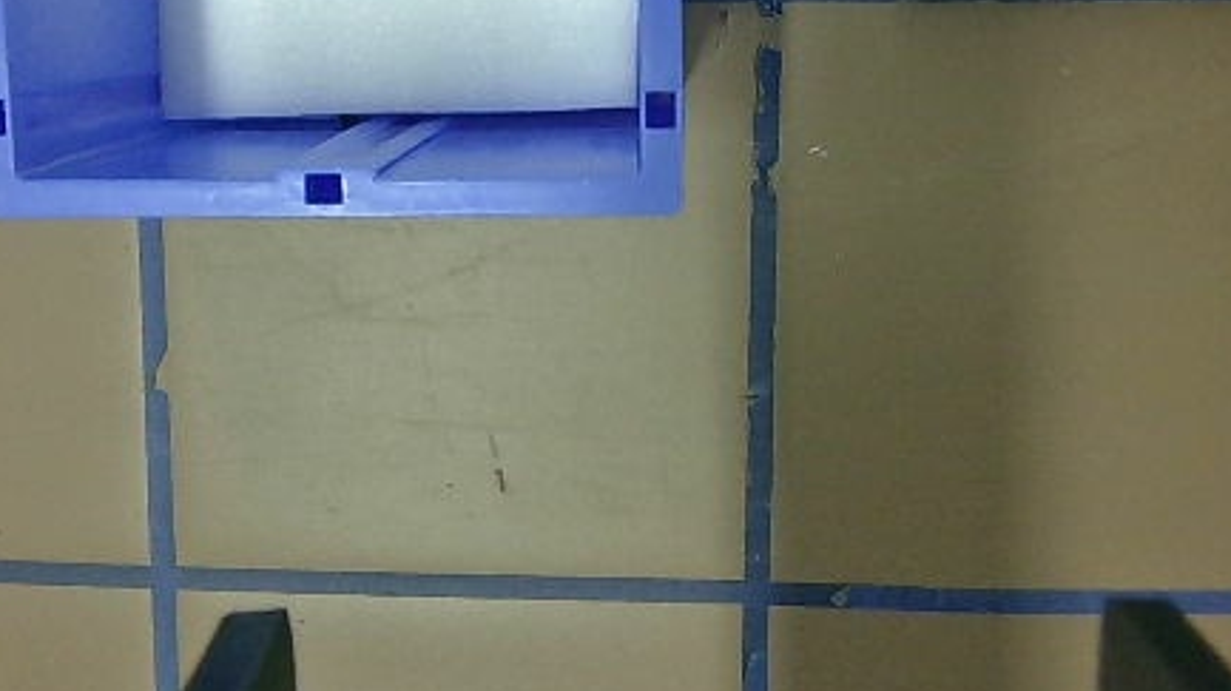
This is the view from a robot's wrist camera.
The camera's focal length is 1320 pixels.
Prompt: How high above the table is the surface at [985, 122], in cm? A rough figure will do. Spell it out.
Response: zero centimetres

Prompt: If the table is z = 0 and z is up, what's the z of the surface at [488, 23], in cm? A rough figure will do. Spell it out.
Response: three centimetres

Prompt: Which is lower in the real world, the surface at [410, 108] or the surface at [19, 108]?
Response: the surface at [410, 108]

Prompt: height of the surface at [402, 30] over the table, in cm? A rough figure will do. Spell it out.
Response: three centimetres

